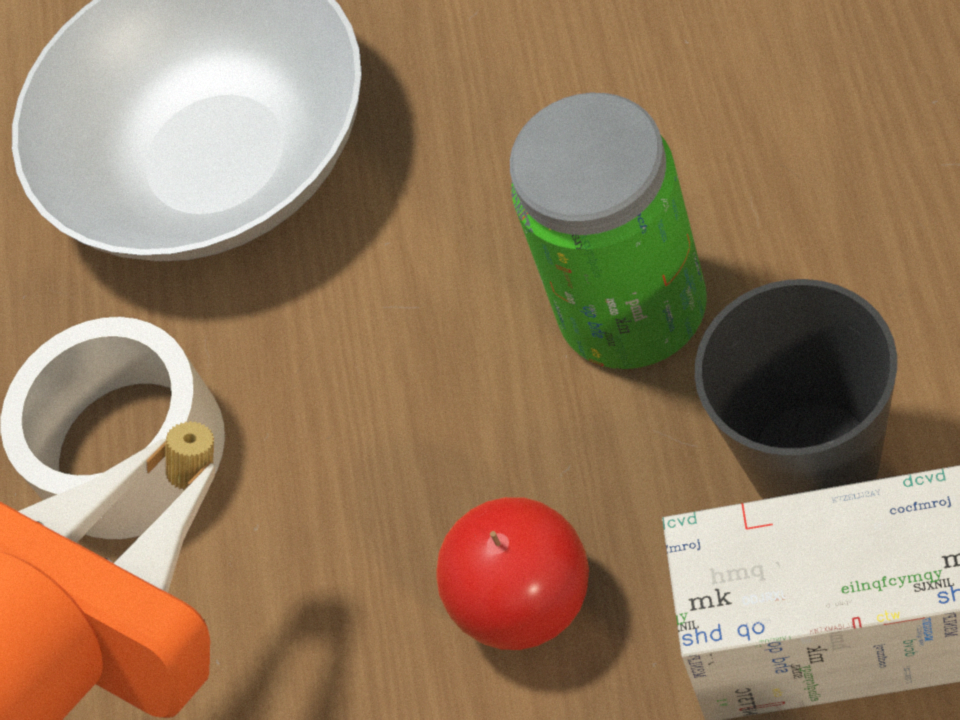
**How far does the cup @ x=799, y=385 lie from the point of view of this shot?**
102.3 centimeters.

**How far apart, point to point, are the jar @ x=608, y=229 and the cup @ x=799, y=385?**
12.7 centimeters.

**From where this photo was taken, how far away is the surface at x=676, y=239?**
100.1 centimeters.

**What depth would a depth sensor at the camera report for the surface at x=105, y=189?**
118.0 centimeters.

